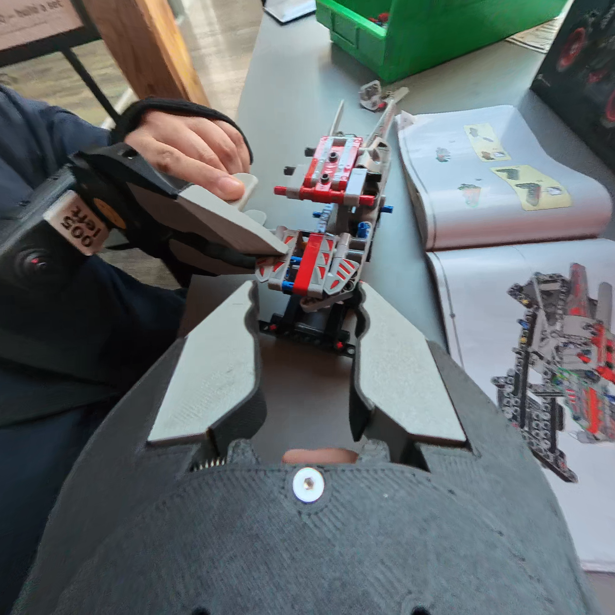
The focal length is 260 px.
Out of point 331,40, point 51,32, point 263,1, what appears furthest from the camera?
point 263,1

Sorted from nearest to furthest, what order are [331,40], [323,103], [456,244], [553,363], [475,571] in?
[475,571], [553,363], [456,244], [323,103], [331,40]

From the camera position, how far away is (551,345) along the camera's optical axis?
0.546 feet

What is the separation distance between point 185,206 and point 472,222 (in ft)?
0.667

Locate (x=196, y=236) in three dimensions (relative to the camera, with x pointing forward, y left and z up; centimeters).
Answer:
(16.8, 7.2, 4.6)

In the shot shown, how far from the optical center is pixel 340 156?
0.149 m

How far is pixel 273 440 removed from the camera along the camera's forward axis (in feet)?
0.546

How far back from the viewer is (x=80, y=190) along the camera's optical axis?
0.180 meters

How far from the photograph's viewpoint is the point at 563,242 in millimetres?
194

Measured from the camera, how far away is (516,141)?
25.5cm

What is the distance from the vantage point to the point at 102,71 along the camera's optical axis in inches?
101.52

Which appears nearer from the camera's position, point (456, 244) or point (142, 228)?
point (142, 228)

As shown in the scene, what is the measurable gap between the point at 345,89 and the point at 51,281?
1.320 ft

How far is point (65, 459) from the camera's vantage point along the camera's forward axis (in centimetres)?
19.2

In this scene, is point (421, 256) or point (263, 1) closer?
point (421, 256)

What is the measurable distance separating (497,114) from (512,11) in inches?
6.88

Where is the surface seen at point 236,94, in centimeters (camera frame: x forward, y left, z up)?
(205.4, 56.7, 169.2)

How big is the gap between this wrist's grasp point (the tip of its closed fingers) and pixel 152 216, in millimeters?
108

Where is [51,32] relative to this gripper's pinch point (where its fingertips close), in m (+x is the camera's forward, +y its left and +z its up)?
(0.383, 0.532, 0.558)

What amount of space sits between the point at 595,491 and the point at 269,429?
17.9 cm

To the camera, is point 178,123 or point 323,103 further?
point 323,103

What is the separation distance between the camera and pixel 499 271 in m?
0.186

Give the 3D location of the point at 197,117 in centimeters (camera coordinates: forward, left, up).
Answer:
(18.5, 7.9, 13.6)

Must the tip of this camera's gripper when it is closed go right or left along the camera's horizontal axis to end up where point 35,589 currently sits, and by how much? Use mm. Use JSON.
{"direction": "left", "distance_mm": 42}

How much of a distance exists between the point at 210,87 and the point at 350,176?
2.852 m

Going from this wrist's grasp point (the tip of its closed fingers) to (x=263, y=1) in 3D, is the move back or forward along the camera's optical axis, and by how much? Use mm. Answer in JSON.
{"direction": "forward", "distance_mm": 808}

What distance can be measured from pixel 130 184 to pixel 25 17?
780 millimetres
